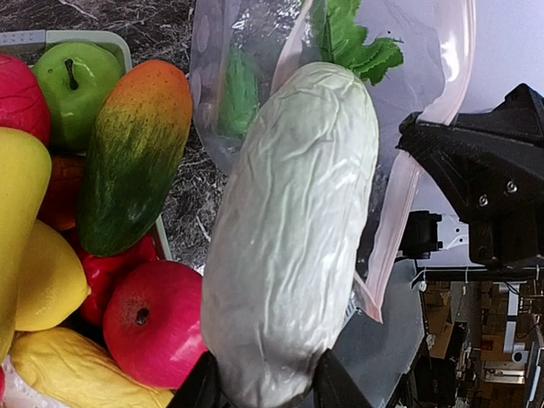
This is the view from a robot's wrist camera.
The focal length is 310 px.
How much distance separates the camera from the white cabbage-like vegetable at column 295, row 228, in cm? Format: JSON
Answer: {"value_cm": 8.2}
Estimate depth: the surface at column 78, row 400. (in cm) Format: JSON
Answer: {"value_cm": 11.4}
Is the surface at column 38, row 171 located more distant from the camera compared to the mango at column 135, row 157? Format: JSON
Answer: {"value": false}
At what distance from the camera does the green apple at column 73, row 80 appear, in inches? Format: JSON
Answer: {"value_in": 5.8}
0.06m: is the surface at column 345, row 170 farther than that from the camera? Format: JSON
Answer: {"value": true}
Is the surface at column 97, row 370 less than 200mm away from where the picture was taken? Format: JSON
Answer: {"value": true}
